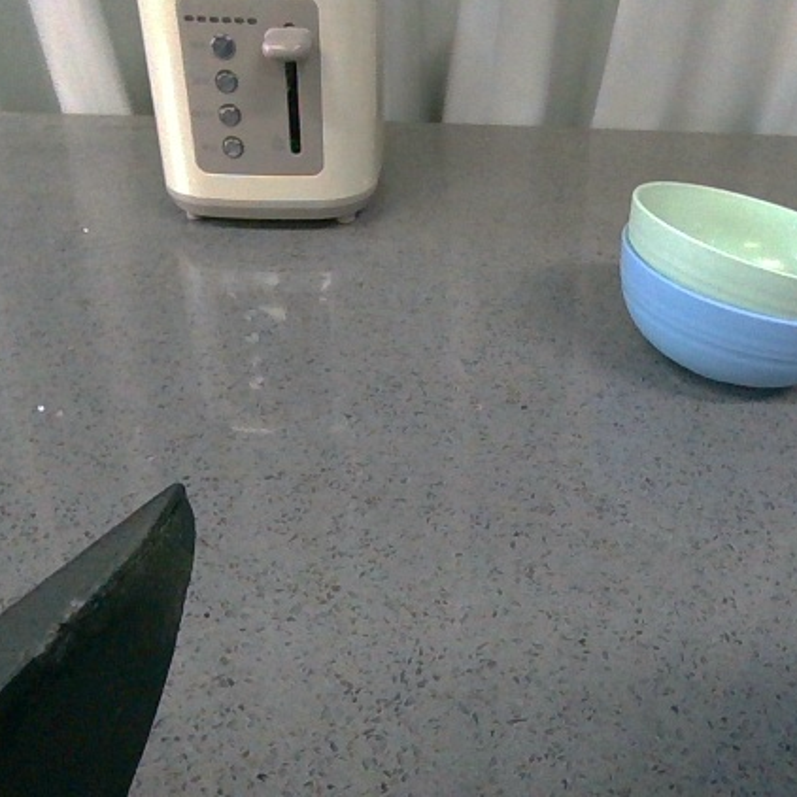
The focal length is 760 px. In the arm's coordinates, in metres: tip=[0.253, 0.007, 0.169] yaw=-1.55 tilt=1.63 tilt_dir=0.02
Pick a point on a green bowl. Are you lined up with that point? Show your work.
Green bowl: pixel (763, 248)
Spot straight below the gripper: below the picture
Gap right in the picture ≈ 0.188 m
Gap up in the picture ≈ 0.334 m
Picture right, in the arm's axes = (cos(yaw), sin(yaw)) = (cos(-1.55), sin(-1.55)) = (0.021, -1.000)
Picture up, in the arm's axes = (-sin(yaw), cos(yaw)) = (1.000, 0.021)
Move = gap right × picture right + gap up × picture up = 0.188 × (0.021, -1.000) + 0.334 × (1.000, 0.021) = (0.338, -0.181) m
Target = tip + move = (0.253, 0.007) + (0.338, -0.181) = (0.591, -0.174) m
Length of the move = √(0.338² + (-0.181)²) = 0.383 m
Lined up (within 0.02 m)? 0.383 ≥ 0.02, so no
